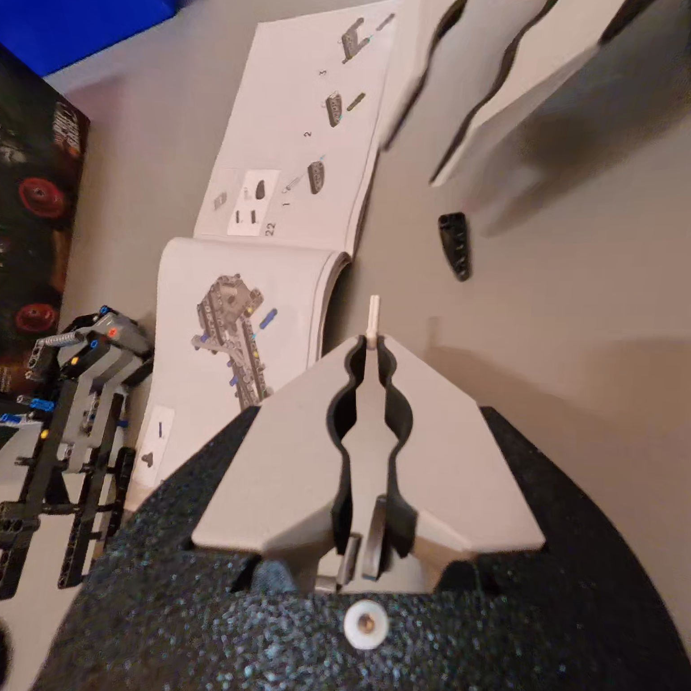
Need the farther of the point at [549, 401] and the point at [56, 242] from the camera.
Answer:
the point at [56, 242]
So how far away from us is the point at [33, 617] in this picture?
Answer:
about 25 centimetres
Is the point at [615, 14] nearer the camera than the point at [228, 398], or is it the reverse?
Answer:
the point at [615, 14]
